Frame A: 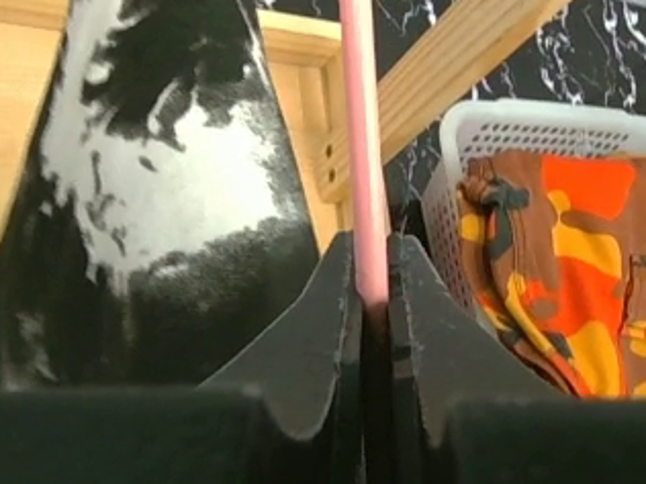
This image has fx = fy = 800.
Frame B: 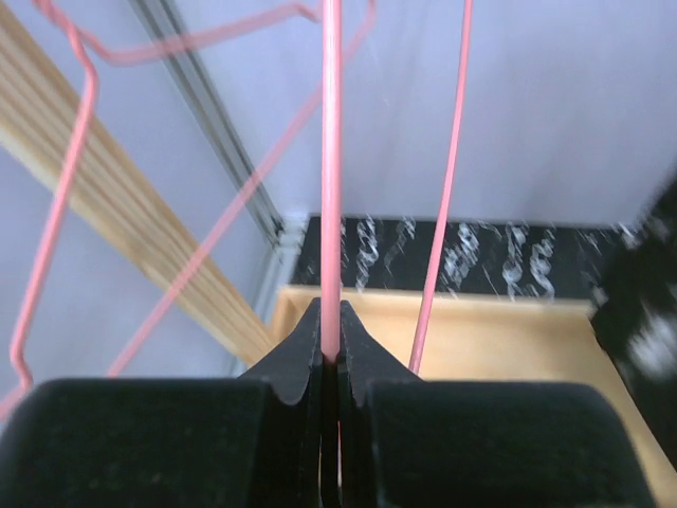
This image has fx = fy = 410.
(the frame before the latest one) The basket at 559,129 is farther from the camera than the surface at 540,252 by 11.4 cm.
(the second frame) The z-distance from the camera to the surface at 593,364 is 50.7 cm.
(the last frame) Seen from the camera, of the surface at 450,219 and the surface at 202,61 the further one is the surface at 450,219.
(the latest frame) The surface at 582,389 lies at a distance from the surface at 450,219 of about 66.1 cm.
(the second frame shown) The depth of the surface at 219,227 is 61.1 cm.
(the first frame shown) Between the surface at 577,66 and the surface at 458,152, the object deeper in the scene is the surface at 577,66.
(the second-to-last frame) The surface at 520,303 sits 51.0 cm from the camera.
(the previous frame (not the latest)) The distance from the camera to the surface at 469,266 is 50.5 cm.
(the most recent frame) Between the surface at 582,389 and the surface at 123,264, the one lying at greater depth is the surface at 123,264.
